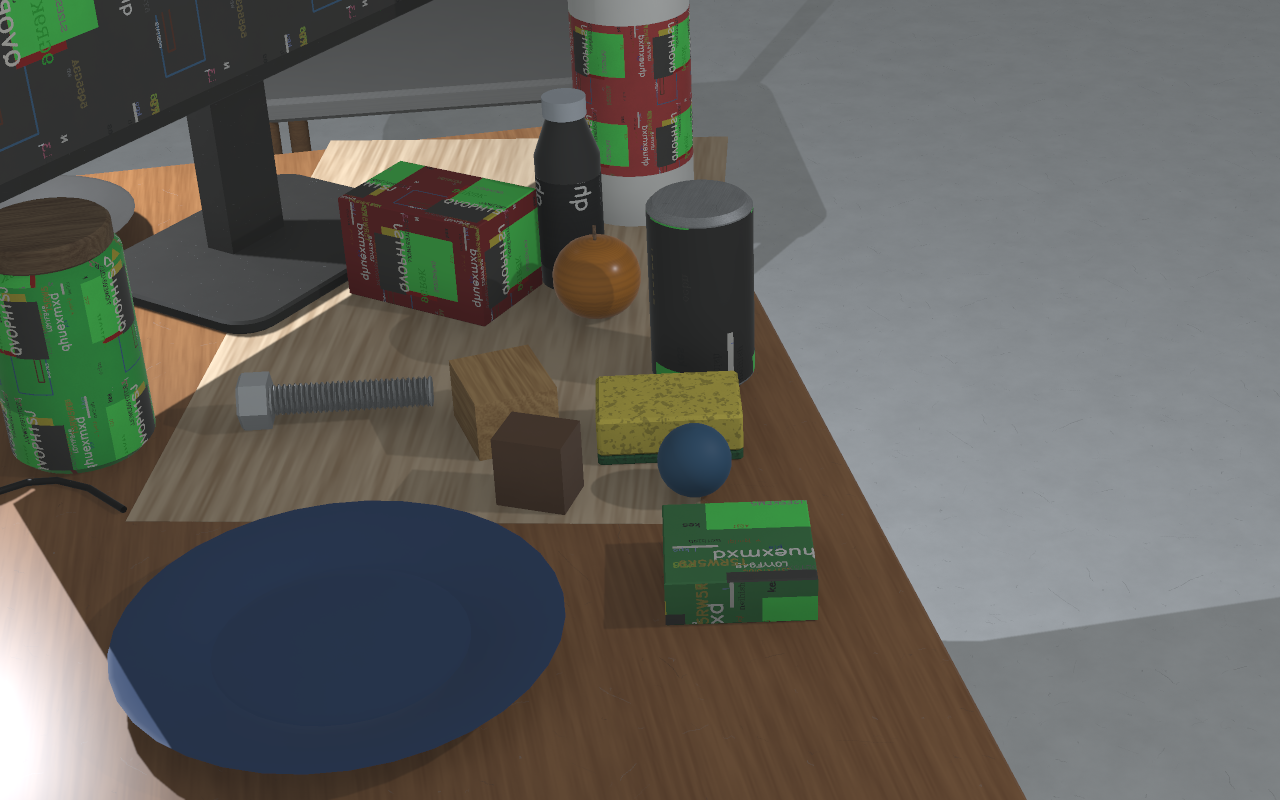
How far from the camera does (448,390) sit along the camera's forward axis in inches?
48.77

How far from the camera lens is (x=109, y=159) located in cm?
340.2

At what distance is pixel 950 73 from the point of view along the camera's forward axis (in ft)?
11.84

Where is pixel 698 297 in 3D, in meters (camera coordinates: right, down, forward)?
(0.036, -0.063, 1.182)

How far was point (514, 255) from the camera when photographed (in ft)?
4.34

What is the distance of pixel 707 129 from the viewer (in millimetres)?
3415

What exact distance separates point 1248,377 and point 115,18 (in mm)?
1775

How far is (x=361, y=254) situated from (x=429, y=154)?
26.1cm

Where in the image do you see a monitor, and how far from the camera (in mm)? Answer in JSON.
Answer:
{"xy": [160, 77], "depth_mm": 1289}

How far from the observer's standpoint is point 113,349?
1.14 meters

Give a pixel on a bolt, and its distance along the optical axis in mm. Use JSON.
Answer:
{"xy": [322, 397], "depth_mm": 1199}

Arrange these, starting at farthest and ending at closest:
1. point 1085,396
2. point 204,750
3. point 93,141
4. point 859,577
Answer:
point 1085,396
point 93,141
point 859,577
point 204,750

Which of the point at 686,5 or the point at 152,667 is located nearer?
the point at 152,667

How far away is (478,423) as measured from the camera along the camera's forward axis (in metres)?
1.15

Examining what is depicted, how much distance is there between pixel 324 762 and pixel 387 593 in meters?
0.15

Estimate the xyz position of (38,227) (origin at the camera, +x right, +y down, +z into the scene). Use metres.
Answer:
(-0.349, -0.100, 1.123)

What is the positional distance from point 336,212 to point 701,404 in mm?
436

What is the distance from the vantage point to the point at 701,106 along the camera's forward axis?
3.51m

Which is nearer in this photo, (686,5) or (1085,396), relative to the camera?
(686,5)
